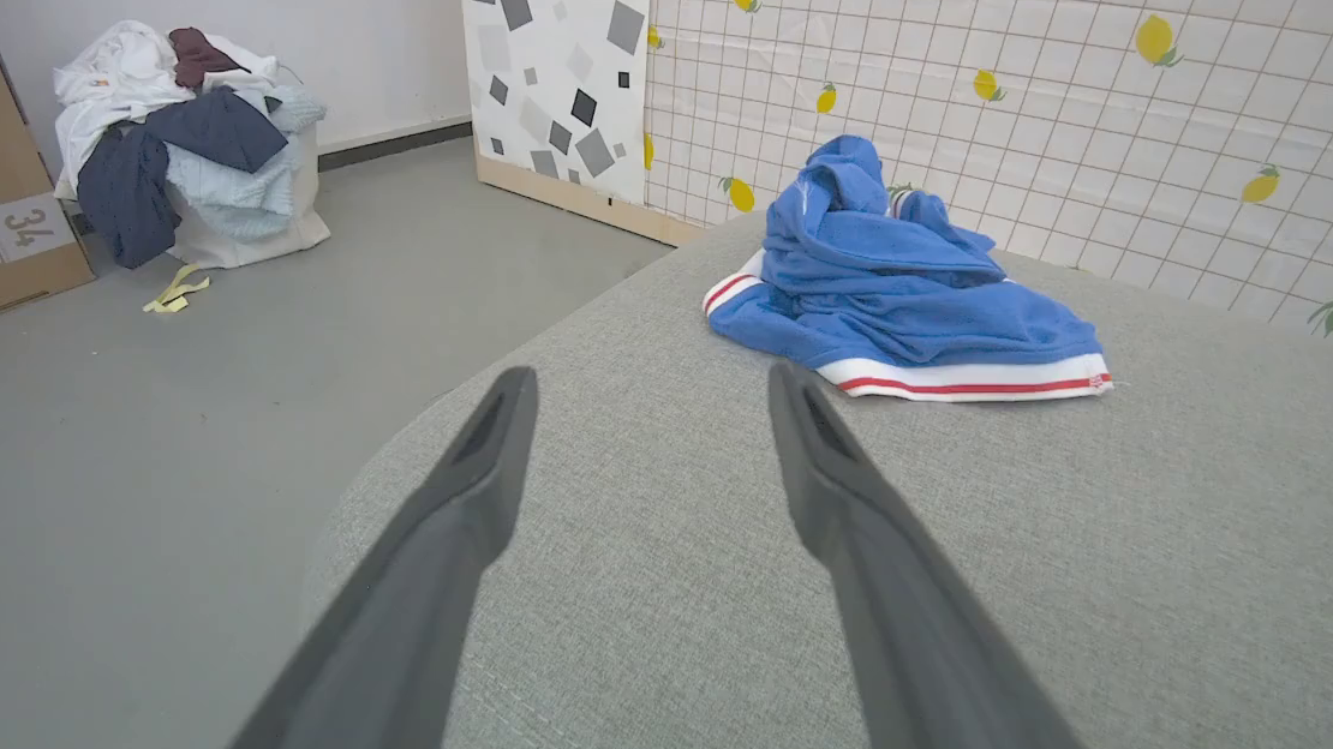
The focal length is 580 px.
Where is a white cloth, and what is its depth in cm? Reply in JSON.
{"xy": [117, 85], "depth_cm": 100.1}
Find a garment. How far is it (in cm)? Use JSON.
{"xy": [874, 295], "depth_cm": 29.7}
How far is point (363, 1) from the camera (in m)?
1.492
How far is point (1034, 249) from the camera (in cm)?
86.7
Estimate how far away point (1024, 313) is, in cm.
30.2
